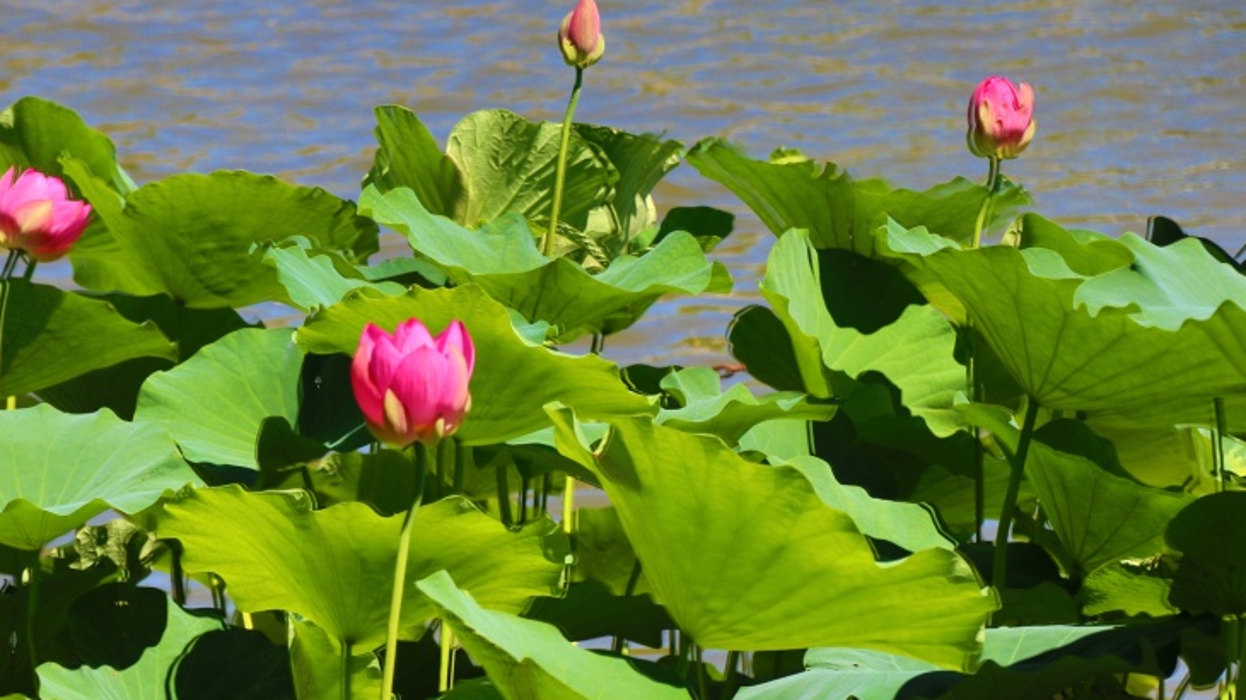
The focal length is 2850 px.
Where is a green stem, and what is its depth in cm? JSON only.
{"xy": [1011, 499], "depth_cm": 305.2}
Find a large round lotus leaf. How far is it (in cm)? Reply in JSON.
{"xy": [770, 554], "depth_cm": 267.1}
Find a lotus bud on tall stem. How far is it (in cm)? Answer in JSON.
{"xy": [579, 58], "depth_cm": 371.7}
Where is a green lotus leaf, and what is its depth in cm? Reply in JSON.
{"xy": [963, 692], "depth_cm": 284.1}
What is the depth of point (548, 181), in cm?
391.0
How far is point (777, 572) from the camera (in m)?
2.677
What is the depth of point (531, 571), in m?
2.907
